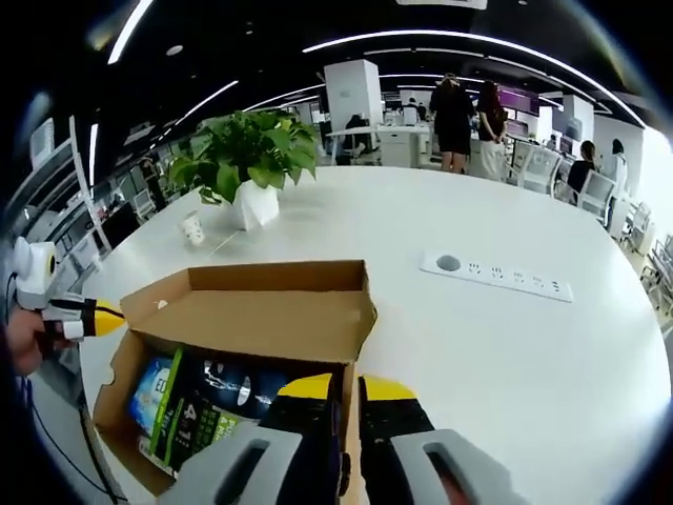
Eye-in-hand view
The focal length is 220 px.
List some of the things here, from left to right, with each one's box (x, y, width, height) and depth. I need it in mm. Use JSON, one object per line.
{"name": "open cardboard box", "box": [94, 261, 282, 243], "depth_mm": 221}
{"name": "green potted plant", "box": [169, 110, 146, 119], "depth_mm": 386}
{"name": "white paper cup", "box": [180, 210, 25, 36], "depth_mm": 481}
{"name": "white pillar", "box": [297, 102, 15, 23], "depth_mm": 4521}
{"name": "white pillar", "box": [325, 60, 58, 70], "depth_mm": 3824}
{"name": "white power strip", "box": [420, 252, 153, 51], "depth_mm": 341}

